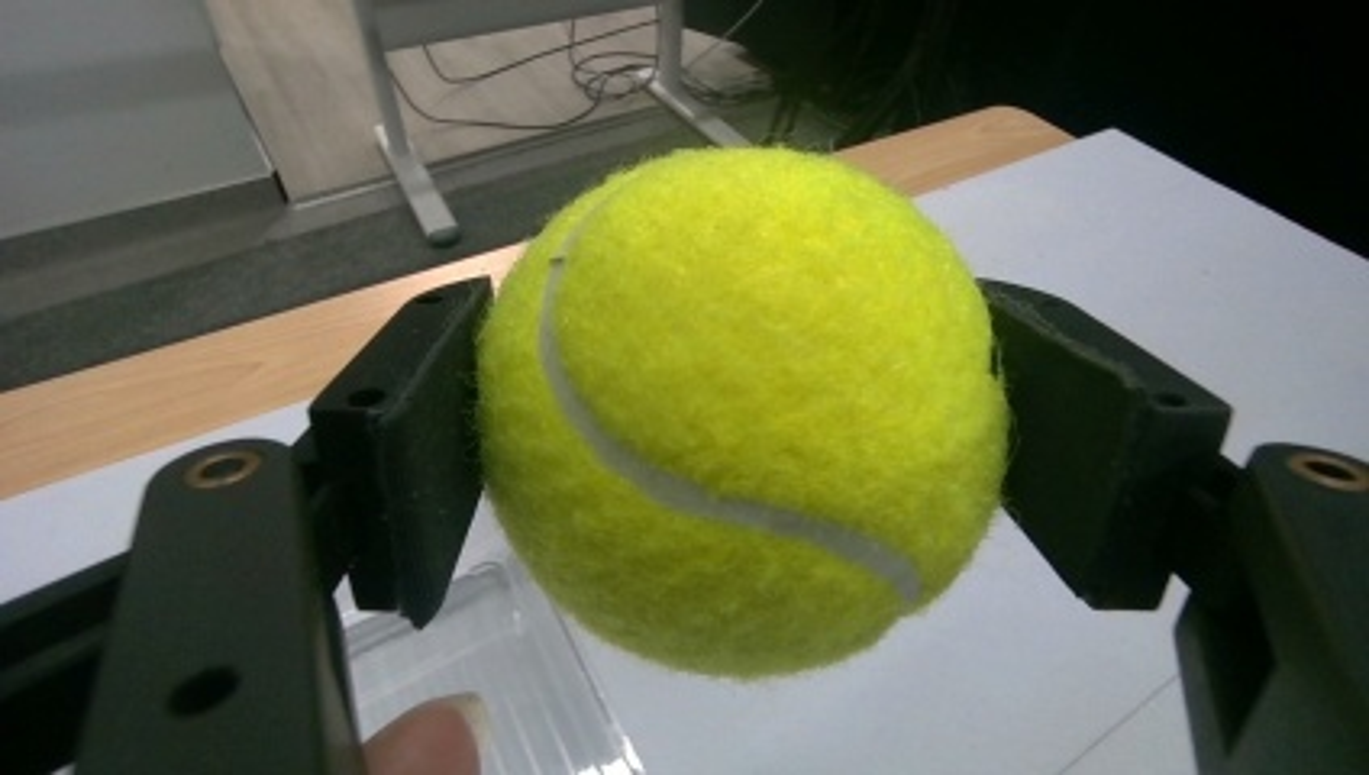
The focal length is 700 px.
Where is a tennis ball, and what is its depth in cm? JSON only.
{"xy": [744, 408], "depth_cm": 7.7}
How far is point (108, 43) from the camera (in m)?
1.307
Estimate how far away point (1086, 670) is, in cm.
26.9
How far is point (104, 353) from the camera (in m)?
1.279
